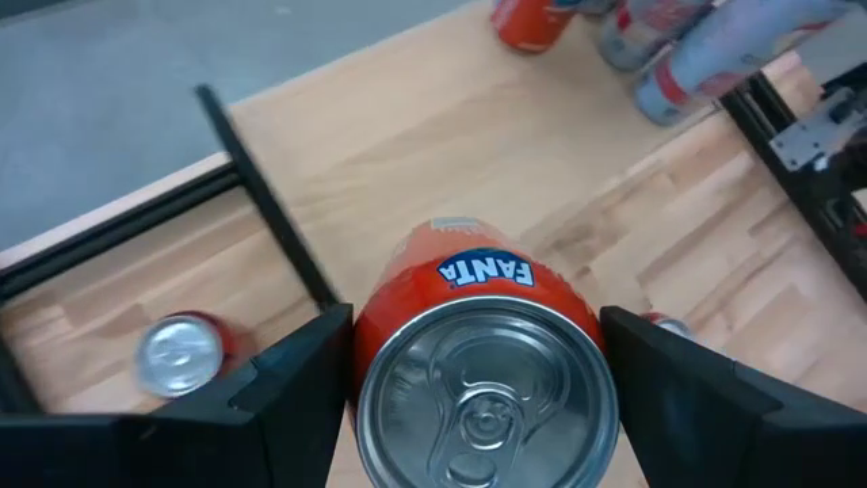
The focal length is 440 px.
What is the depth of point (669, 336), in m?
0.086
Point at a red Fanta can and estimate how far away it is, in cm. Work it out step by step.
Position in the image: (482, 400)
Endpoints: (355, 353), (601, 351)
Span in pixels = sqrt((601 - 355)^2 + (353 - 351)^2) = 246 px
Actual span ≈ 5.1 cm
Depth = focal length * actual span / span in pixels = 440 * 5.1 / 246 = 9.1 cm
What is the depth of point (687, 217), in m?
0.561
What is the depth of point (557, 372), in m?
0.090
